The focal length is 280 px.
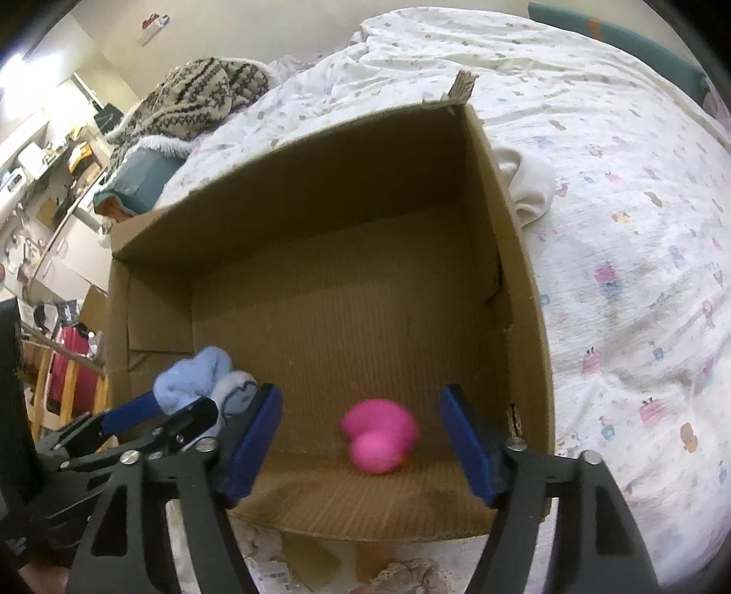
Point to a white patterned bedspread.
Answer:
(640, 229)

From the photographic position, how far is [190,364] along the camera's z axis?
19.0cm

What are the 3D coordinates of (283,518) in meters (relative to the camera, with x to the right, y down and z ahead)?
(-0.039, 0.099, 0.108)

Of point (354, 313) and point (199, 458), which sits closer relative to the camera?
point (199, 458)

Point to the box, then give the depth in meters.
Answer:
(516, 283), 0.096 meters

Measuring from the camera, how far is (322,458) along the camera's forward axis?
190 mm

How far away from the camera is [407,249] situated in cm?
19.9

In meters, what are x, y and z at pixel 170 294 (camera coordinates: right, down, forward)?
(-0.192, -0.023, 0.231)

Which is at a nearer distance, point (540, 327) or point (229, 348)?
point (540, 327)

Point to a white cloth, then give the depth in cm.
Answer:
[526,183], 16.9 cm

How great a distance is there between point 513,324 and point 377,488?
111 millimetres

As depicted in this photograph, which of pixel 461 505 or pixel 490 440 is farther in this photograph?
pixel 461 505

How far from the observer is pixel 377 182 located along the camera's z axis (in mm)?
157

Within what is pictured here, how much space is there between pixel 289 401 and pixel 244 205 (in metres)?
0.148

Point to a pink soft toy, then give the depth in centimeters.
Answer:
(379, 434), 15.2 centimeters

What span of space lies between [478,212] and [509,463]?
0.417ft

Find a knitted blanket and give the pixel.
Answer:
(201, 96)

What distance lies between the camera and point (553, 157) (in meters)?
0.222

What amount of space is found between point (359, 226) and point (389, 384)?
12.1cm

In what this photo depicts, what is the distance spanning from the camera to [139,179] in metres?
0.380

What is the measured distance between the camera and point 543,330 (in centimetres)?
8.0

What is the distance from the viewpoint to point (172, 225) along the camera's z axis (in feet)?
0.513
